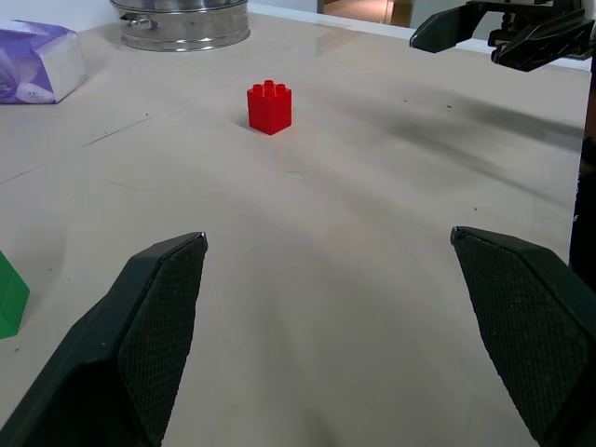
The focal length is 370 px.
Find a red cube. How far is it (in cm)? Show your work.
Pixel: (269, 107)
Endpoints: (269, 79), (269, 134)
Size in pixels = 134 − 79 = 55 px
Real size ≈ 5.1 cm
Distance = focal length × real size / size in pixels = 370 × 5.1 / 55 = 34.3 cm
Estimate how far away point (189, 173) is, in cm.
29.1
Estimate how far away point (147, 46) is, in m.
0.537
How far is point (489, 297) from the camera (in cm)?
8.3
